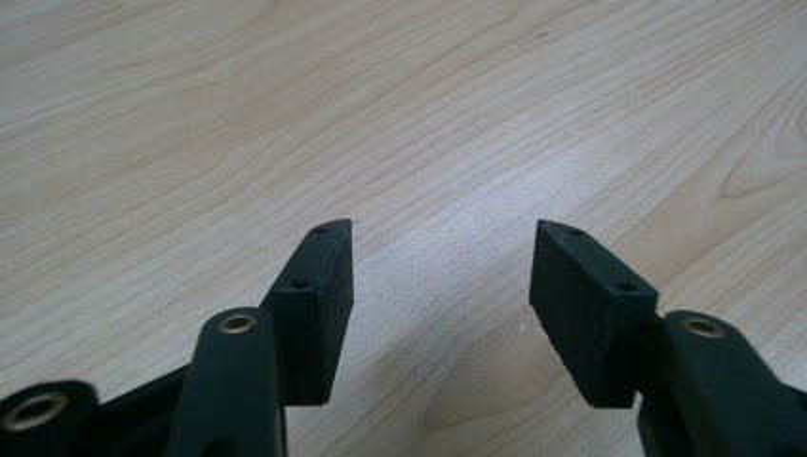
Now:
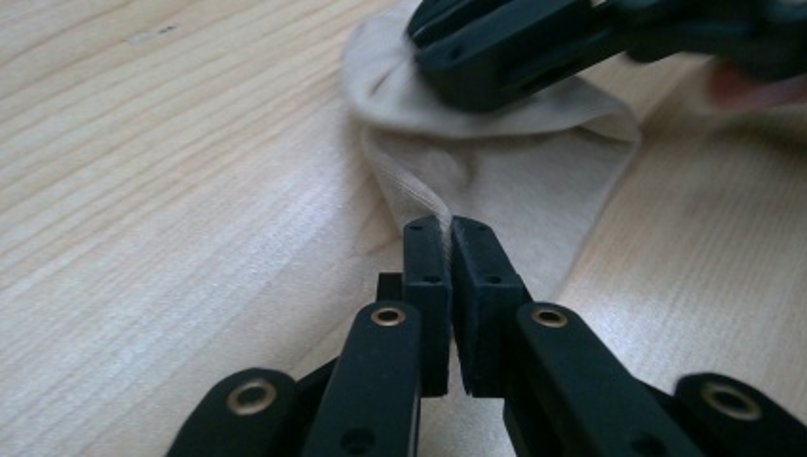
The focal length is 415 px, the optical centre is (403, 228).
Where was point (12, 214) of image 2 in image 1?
[470, 145]
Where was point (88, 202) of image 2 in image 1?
[515, 142]
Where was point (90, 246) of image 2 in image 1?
[523, 169]
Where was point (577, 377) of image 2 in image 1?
on the gripper
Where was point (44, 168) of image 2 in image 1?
[483, 119]
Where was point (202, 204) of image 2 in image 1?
[595, 150]
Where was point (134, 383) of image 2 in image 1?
hidden
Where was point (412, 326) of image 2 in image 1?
on the gripper
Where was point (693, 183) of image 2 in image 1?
out of view
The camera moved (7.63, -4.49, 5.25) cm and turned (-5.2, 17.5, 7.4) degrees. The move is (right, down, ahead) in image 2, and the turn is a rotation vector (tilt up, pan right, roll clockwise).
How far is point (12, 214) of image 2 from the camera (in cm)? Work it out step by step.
In image 1: (470, 145)
Lens distortion: small
Without the rotation = (470, 145) rotated by (5.2, -17.5, -7.4) degrees = (328, 105)
Shift in x = 328 − 12 = 316 px
Pixels from centre = 328 − 403 = -75 px
Depth = (focal length × move right − pixels from centre × move ahead) / shift = (415 × 7.63 − (-75) × 5.25) / 316 = (3166.45 − (-393.75)) / 316 = 3560.2 / 316 = 11.3 cm
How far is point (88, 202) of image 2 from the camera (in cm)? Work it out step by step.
In image 1: (515, 142)
Lens distortion: small
Without the rotation = (515, 142) rotated by (5.2, -17.5, -7.4) degrees = (373, 99)
Shift in x = 373 − 88 = 285 px
Pixels from centre = 373 − 403 = -30 px
Depth = (focal length × move right − pixels from centre × move ahead) / shift = (415 × 7.63 − (-30) × 5.25) / 285 = (3166.45 − (-157.5)) / 285 = 3323.95 / 285 = 11.7 cm
